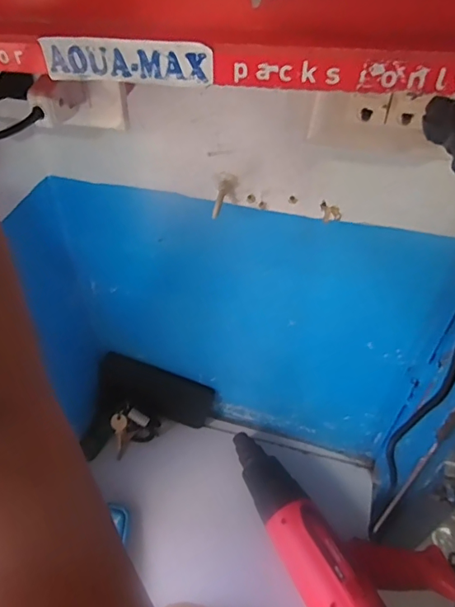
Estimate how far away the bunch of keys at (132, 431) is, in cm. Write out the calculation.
Endpoints: (117, 448), (160, 422)
Actual span ≈ 7.3 cm
Apparent span = √((160 − 117)² + (448 − 422)²) = 50 px
Focal length ≈ 470 px
Distance from the camera = focal length × actual span ÷ apparent span = 470 × 7.3 ÷ 50 = 68.6 cm
